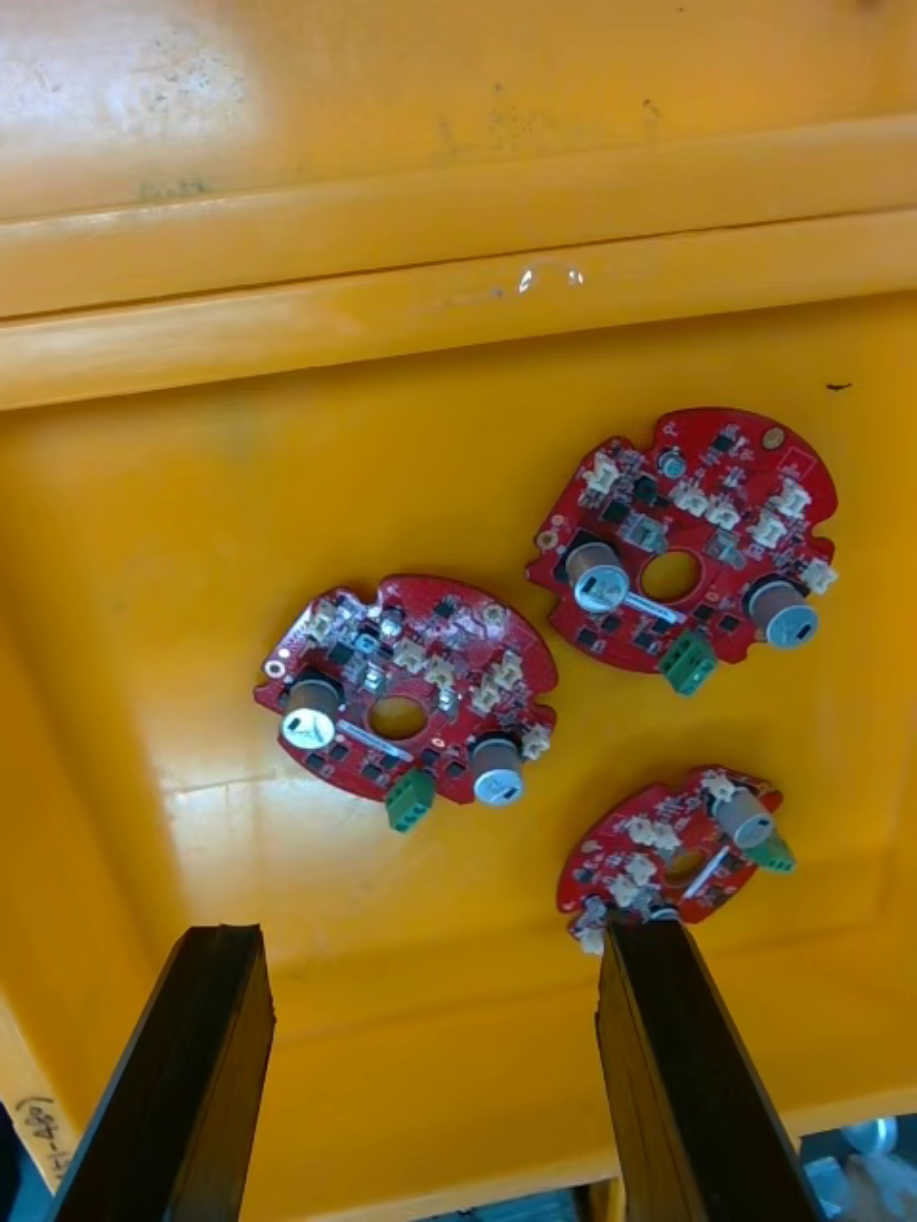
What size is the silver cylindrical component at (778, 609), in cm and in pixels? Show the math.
Actual span ≈ 2.1 cm
Edge pixels: (762, 587), (803, 642)
Span in pixels = √((803 − 762)² + (642 − 587)²) = 69 px
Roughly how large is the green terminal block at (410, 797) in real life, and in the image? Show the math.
Actual span ≈ 1.9 cm
Edge pixels: (390, 819), (431, 777)
Span in pixels = √((431 − 390)² + (819 − 777)²) = 59 px
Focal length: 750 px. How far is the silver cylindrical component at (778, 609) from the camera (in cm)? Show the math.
Depth = focal length × actual span / span in pixels = 750 × 2.1 / 69 = 22.8 cm
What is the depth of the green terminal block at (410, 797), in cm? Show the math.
Depth = focal length × actual span / span in pixels = 750 × 1.9 / 59 = 24.2 cm
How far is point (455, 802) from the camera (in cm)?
26.2
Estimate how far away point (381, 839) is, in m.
0.273
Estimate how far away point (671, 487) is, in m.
0.217
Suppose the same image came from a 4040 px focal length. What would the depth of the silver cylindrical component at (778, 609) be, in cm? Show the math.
Depth = focal length × actual span / span in pixels = 4040 × 2.1 / 69 = 123.0 cm
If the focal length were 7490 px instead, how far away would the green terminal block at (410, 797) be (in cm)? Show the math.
Depth = focal length × actual span / span in pixels = 7490 × 1.9 / 59 = 241.2 cm
